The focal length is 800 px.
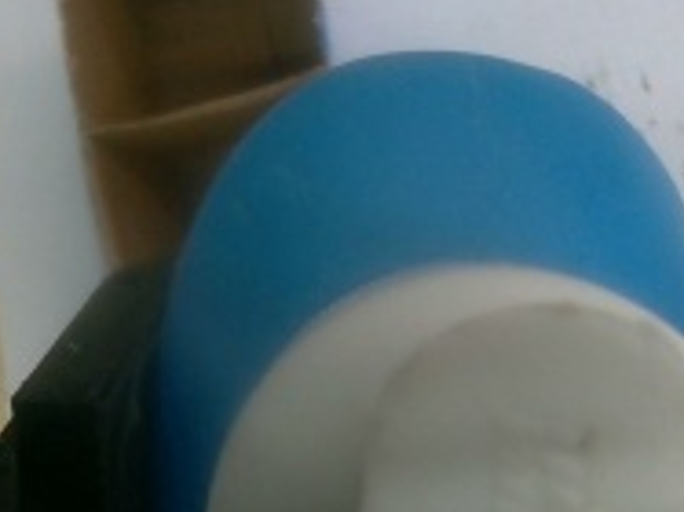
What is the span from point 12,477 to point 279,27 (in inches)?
16.58

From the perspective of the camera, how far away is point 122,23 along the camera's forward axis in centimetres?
39.9

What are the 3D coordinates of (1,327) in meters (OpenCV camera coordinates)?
(-0.207, 0.043, 0.478)

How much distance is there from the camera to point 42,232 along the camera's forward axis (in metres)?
0.474

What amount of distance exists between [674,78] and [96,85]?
32.5 cm

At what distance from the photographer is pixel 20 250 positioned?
18.72 inches

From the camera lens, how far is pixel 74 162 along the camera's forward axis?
0.473 meters

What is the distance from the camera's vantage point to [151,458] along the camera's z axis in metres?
0.082

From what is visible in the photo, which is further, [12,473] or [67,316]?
[67,316]

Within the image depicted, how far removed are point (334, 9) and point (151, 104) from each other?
12.0cm

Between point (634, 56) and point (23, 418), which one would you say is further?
point (634, 56)

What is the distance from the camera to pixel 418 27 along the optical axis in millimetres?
463

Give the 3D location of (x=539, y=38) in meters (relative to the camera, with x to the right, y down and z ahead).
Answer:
(0.114, -0.126, 0.462)

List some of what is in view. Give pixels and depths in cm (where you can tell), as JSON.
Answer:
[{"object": "white cap", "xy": [502, 491]}, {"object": "box", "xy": [181, 38], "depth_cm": 46.1}, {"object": "bottle", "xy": [429, 217]}]

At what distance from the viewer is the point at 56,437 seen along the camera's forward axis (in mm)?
72

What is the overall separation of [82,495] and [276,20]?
42.0cm

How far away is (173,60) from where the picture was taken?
461 mm
